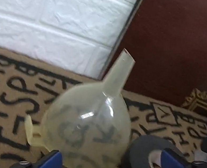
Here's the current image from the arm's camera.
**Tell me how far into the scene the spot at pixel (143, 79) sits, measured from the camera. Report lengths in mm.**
320

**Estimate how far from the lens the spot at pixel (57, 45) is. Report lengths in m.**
0.302

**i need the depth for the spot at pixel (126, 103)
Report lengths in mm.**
276

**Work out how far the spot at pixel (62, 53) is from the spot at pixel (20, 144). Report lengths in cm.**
18.2

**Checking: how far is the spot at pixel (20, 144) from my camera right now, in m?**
0.156

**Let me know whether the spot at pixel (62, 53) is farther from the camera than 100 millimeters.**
Yes.

